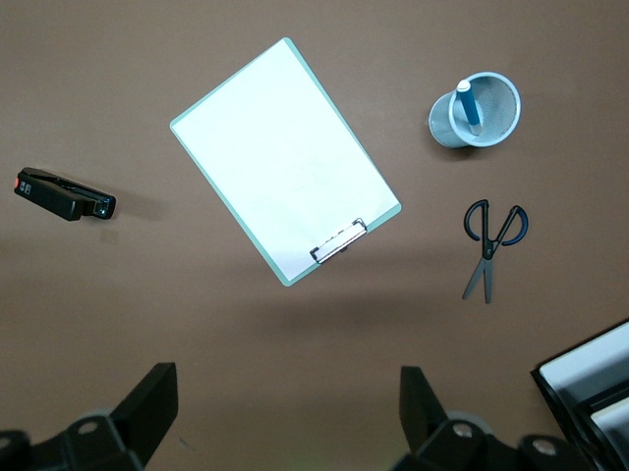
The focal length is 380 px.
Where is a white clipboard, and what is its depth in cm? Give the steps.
Location: (267, 136)
Opposite edges: (227, 79), (343, 248)
Span in the image = sqrt((343 - 227)**2 + (248 - 79)**2) = 205 px
True span ~ 30.7 cm
Depth = focal length * true span / span in the image = 380 * 30.7 / 205 = 56.9 cm
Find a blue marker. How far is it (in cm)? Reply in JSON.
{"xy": [464, 90], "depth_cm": 45.0}
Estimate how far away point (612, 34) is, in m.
0.543
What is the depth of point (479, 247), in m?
0.589
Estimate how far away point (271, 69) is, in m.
0.558
